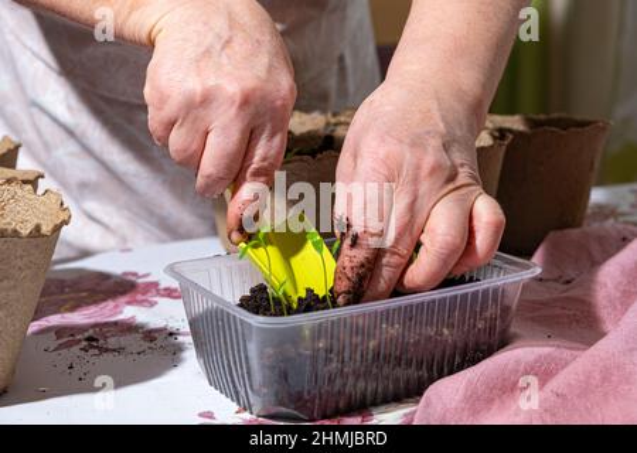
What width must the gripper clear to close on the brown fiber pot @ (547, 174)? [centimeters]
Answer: around 10.1 cm
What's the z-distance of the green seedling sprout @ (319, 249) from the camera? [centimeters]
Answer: around 77.8 cm
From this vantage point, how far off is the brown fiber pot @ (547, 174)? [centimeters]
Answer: around 100.4 cm
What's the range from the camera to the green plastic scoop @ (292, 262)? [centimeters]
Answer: around 79.4 cm
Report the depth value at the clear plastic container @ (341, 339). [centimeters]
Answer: around 72.1 cm
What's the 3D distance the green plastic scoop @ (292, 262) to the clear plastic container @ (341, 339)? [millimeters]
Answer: around 85 mm
